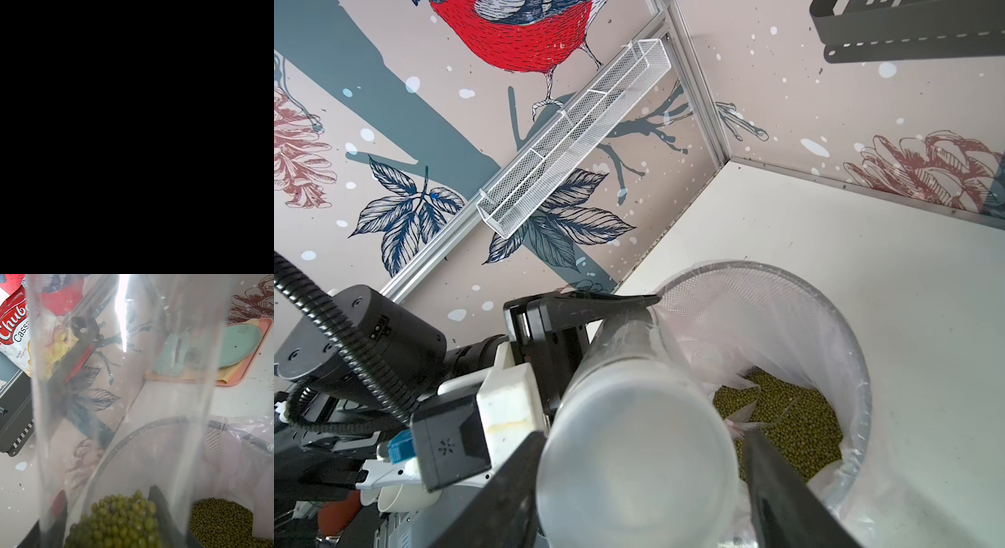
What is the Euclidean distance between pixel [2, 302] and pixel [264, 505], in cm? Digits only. 64.7
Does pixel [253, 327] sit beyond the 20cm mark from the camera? Yes
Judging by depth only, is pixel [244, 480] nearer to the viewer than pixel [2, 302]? Yes
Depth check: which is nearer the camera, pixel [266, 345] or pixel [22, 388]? pixel [22, 388]
